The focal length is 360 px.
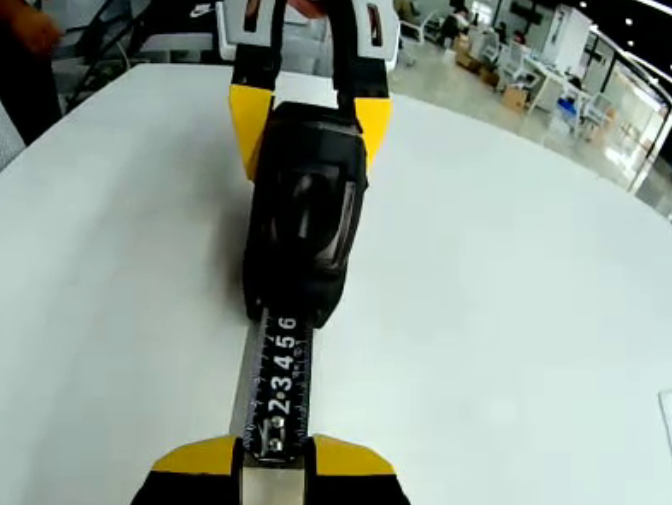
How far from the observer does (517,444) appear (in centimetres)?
15.0

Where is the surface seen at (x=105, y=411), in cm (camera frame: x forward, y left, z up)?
(11.4, 9.1, -6.5)

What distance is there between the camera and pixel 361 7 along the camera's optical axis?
15.7 centimetres

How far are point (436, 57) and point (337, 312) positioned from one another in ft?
16.768

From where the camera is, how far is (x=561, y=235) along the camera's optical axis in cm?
31.4

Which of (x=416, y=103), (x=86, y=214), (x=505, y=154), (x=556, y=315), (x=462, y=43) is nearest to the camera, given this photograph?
(x=86, y=214)

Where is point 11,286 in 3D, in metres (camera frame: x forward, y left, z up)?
(0.135, 0.172, -0.018)

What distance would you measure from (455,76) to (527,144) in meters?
4.010

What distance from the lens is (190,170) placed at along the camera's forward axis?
24.4 centimetres

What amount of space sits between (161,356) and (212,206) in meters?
0.110

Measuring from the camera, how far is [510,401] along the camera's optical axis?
0.551 feet

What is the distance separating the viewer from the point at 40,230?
0.168 meters

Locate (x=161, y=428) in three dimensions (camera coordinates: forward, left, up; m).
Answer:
(0.118, 0.066, -0.070)

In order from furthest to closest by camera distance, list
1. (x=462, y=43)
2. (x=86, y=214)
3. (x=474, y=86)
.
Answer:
(x=462, y=43), (x=474, y=86), (x=86, y=214)

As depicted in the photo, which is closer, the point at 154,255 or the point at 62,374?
the point at 62,374

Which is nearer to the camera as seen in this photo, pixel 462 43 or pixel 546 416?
pixel 546 416

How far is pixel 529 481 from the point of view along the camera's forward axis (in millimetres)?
136

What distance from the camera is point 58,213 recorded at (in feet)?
0.596

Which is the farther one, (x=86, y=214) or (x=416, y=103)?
(x=416, y=103)

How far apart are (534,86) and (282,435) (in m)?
4.702

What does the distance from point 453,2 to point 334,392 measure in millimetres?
6028

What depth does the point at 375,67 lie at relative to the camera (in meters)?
0.171
